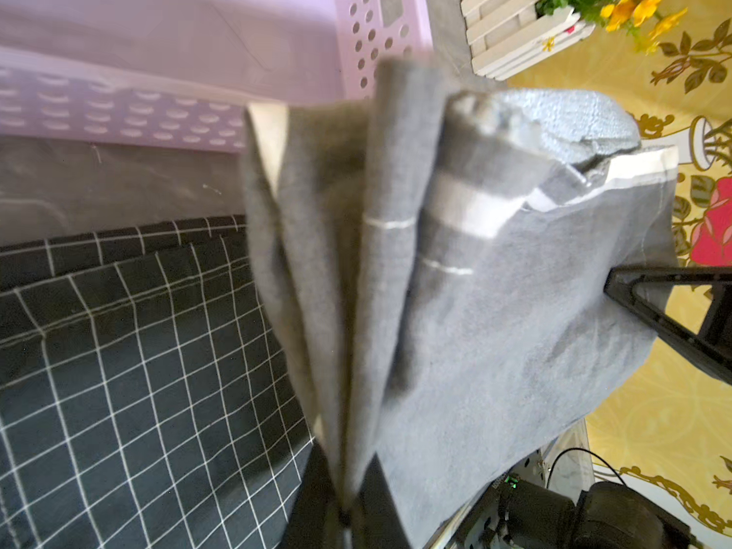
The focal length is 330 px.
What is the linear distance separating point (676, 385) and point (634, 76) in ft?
1.431

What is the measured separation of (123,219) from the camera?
0.553 ft

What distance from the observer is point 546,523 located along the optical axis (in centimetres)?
36.0

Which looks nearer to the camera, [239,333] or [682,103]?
[239,333]

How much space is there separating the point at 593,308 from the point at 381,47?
238 millimetres

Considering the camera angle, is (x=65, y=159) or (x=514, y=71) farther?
(x=514, y=71)

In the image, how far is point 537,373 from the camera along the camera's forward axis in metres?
0.198

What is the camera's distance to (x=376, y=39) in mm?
267

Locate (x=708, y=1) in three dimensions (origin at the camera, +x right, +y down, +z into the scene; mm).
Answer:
(435, -328, 445)

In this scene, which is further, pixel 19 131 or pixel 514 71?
pixel 514 71

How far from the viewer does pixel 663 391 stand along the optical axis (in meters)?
0.563

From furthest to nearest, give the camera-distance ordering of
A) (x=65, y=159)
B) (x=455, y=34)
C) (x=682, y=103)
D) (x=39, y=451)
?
1. (x=682, y=103)
2. (x=455, y=34)
3. (x=65, y=159)
4. (x=39, y=451)

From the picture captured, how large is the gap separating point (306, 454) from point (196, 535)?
3.01 inches

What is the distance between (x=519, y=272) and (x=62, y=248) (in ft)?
0.680

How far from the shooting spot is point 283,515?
8.33 inches

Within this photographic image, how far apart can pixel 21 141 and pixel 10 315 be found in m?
0.083

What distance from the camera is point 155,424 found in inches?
6.43

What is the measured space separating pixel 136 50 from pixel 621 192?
289 millimetres

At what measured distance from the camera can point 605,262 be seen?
217 millimetres

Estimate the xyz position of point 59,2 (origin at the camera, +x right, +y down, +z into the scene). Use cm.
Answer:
(-15.9, -13.2, 15.1)

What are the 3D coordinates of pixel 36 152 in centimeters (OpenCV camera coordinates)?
(-16.2, -5.6, 14.4)

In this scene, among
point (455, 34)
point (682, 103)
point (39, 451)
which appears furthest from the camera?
point (682, 103)

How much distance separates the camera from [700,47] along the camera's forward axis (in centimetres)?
45.9
